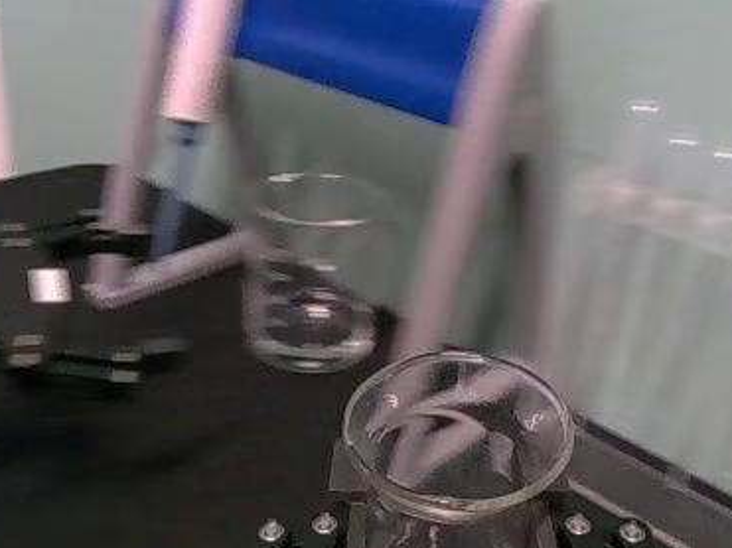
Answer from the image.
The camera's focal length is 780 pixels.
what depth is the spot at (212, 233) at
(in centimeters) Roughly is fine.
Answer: 72 centimeters
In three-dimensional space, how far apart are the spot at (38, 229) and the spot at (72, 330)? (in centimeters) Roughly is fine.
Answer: 19 centimeters
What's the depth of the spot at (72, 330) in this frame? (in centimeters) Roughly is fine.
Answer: 57 centimeters
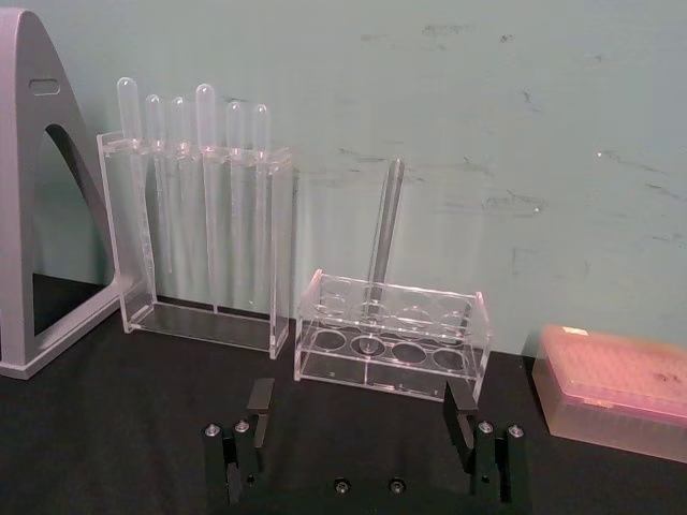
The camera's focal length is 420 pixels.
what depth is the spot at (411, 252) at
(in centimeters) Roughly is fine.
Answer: 40 centimeters
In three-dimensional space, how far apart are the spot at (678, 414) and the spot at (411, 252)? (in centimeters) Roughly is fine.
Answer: 23 centimeters
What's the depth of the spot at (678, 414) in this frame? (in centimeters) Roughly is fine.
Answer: 30 centimeters
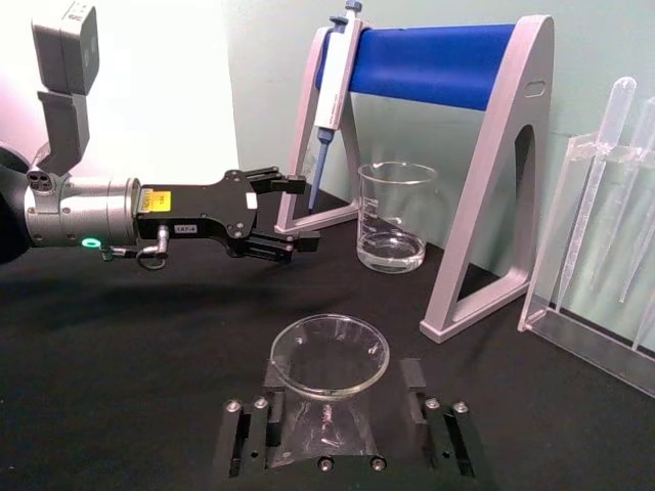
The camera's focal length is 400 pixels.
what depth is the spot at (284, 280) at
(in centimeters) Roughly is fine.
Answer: 47 centimeters
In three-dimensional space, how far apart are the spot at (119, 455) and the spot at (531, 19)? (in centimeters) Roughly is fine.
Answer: 43 centimeters
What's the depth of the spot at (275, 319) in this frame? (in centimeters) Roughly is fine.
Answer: 40 centimeters
